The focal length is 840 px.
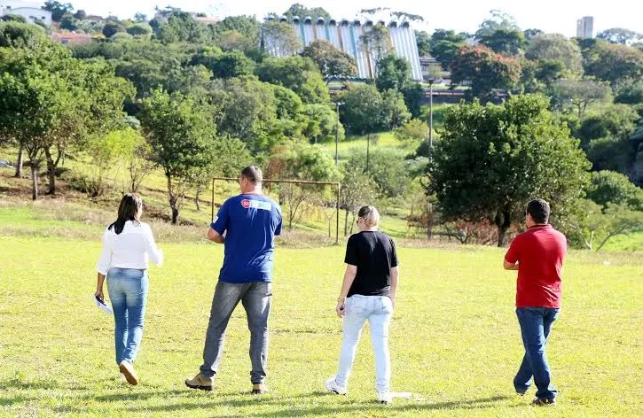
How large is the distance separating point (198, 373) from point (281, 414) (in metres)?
2.24

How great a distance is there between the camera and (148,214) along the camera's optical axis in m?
50.8

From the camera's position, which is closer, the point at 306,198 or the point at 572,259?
the point at 572,259

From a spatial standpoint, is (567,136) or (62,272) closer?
(62,272)

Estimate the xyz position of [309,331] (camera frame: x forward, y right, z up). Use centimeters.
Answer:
(1520, -21, -222)

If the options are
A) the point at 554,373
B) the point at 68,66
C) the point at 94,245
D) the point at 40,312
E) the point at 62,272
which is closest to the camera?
the point at 554,373

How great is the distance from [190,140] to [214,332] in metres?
42.9

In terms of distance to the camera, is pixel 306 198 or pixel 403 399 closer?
pixel 403 399

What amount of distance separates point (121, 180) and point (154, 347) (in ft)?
157

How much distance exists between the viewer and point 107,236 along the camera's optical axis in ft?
32.1

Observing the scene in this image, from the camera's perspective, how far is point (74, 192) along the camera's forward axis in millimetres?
53188

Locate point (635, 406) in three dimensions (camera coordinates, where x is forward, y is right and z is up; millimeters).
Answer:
(9883, 3681, -2313)

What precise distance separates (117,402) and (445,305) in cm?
1128

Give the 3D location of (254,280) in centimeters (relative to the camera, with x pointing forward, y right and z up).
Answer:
(938, -75, -79)

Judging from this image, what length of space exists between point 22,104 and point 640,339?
39.9 metres

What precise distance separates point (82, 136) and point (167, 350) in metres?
40.2

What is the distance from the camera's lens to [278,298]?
19578 mm

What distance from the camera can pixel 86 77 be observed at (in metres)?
58.1

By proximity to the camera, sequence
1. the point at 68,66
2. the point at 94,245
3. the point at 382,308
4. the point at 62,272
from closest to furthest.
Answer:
the point at 382,308 → the point at 62,272 → the point at 94,245 → the point at 68,66

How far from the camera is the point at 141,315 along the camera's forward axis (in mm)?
9898

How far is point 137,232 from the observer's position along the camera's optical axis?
31.8 ft

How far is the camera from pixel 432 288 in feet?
73.2

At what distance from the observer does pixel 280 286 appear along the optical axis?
21.7 m
